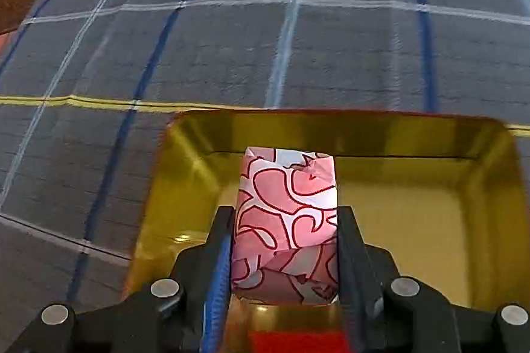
Does a 6 centimetres opening suffice to grasp the red packet seen at x=285, y=225 across its width? Return a boolean.
True
Find the distance between the red packet seen at x=285, y=225 and the camera. Give it in centimeters.
10.5
